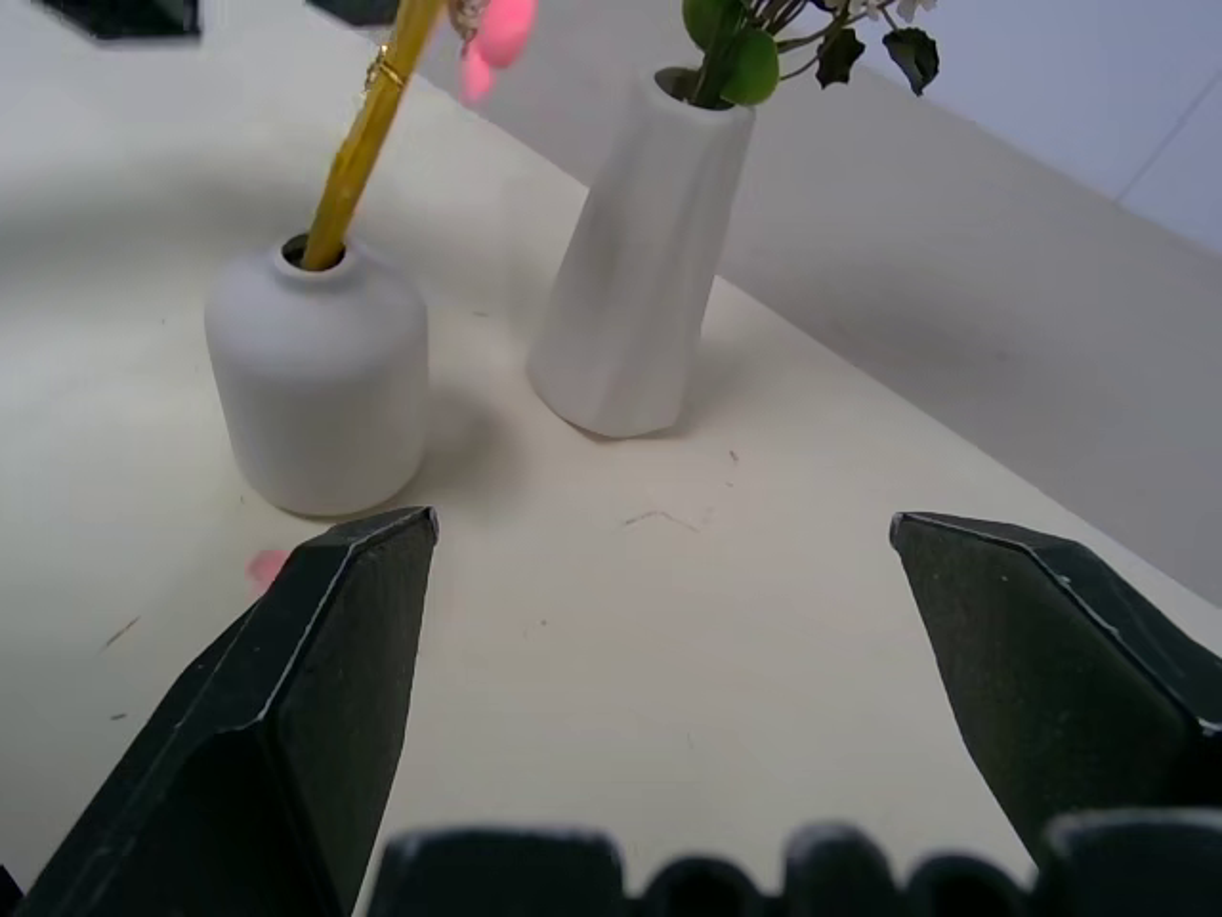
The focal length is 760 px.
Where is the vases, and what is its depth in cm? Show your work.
Position in the image: (316, 392)
Opposite edges: (216, 382), (428, 377)
Size in pixels = sqrt((428 - 216)**2 + (382 - 377)**2) = 212 px
True size ~ 6.7 cm
Distance from the camera = focal length * true size / size in pixels = 760 * 6.7 / 212 = 24.0 cm
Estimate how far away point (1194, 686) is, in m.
0.059
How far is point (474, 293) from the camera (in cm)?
39.1
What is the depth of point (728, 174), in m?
0.264
